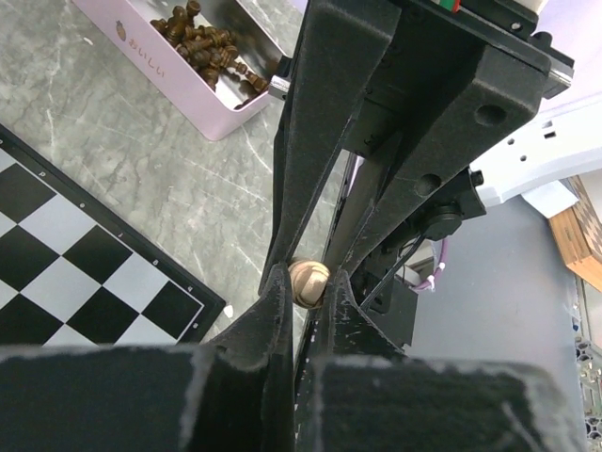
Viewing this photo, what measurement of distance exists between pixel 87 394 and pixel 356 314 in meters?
0.071

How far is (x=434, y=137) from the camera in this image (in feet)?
0.397

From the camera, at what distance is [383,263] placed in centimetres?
43.6

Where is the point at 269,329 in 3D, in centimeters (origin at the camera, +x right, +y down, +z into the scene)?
(-0.7, 2.2, 8.8)

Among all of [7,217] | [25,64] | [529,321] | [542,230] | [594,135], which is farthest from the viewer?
[542,230]

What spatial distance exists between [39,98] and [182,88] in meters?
0.108

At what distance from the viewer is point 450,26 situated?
10.3 centimetres

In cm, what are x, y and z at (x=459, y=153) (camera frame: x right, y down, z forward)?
(4.9, -2.3, 12.3)

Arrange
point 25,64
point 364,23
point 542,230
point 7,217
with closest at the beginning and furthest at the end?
point 364,23 < point 7,217 < point 25,64 < point 542,230

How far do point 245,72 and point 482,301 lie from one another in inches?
16.51

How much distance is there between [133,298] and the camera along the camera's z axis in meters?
0.292

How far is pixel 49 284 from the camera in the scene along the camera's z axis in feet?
0.880

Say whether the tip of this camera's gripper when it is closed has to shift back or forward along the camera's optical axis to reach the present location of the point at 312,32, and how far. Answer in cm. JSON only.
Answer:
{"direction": "back", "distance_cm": 4.6}

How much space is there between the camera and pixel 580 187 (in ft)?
2.656

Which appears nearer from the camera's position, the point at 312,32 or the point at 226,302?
the point at 312,32

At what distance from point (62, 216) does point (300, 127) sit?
228 mm

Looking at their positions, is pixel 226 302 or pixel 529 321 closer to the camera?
pixel 226 302

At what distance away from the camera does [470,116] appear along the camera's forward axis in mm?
111

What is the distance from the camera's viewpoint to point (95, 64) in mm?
362

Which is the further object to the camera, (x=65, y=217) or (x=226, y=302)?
(x=226, y=302)

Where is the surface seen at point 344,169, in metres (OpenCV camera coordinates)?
(0.054, -0.068, 0.488)

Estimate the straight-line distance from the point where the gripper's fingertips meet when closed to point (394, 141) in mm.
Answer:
59

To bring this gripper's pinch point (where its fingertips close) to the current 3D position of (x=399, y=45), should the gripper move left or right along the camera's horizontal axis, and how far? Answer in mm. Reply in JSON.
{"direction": "right", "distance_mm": 23}

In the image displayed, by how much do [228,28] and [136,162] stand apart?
19.6 cm

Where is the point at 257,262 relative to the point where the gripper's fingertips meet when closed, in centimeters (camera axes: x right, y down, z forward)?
(-4.5, 1.5, 22.7)

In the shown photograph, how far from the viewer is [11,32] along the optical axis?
1.095ft

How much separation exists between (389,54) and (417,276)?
404mm
